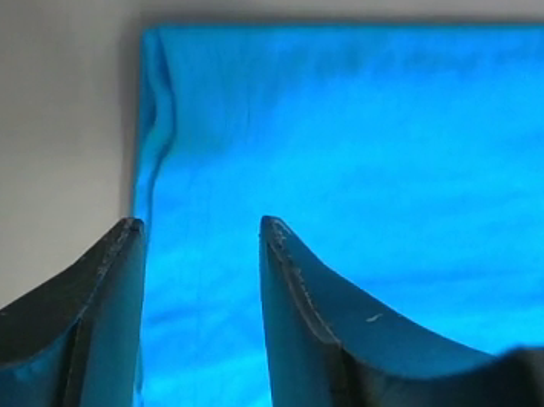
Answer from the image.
Query: How far does the camera sit from the spot at <216, 286>?
[A] 41.1 cm
[B] 19.9 cm
Result: [B] 19.9 cm
Query: Check whether the distance from the camera to the spot at <239, 355> is below 50 cm.
[A] No
[B] Yes
Result: [B] Yes
Query: Find the distance between the spot at <529, 219> and the camera.
[A] 11.6 cm
[B] 45.4 cm
[C] 23.0 cm
Result: [C] 23.0 cm
Query: Checking: how far is the spot at <376, 337> from my camera right now?
[A] 16.6 cm
[B] 8.0 cm
Result: [B] 8.0 cm
